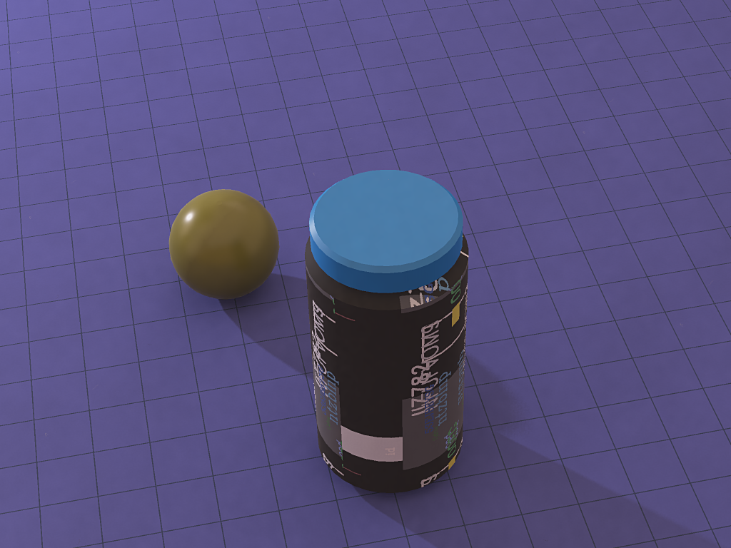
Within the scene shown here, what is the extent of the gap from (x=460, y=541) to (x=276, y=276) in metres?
0.195

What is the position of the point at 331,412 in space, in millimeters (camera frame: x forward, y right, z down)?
(664, -15, 61)

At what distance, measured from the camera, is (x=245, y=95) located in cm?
91.2

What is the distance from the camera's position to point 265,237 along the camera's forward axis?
75.8cm

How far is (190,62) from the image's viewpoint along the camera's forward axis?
0.938 metres

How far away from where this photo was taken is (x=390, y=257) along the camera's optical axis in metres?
0.595

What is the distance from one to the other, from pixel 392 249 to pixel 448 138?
290 millimetres

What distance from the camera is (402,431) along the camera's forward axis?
0.655 meters

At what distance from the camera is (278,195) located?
845 millimetres

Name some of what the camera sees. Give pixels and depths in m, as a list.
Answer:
- jar [387,328]: 0.610 m

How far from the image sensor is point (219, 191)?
30.15 inches

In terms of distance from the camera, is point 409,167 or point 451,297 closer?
point 451,297

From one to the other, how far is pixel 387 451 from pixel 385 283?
0.332 feet

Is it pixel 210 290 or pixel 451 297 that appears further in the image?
pixel 210 290

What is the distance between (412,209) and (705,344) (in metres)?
0.215

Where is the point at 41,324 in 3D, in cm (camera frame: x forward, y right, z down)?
(77.6, -16.8, 2.6)

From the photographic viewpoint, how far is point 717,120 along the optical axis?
34.82 inches

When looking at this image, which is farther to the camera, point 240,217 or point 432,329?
point 240,217
